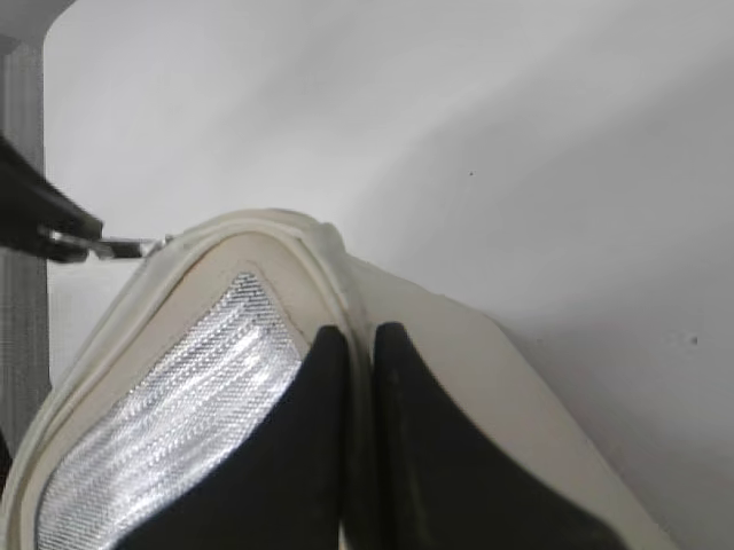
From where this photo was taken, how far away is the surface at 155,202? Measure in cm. 40.2 cm or so.
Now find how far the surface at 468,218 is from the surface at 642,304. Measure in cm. ~8.4 cm
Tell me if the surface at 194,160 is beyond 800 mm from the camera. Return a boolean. false
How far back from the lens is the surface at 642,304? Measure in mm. Estimated at 216 mm.
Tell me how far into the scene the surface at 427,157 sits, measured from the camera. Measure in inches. The surface at 427,157 sits about 11.3 in away.
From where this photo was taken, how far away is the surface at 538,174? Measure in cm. 25.3 cm, roughly.
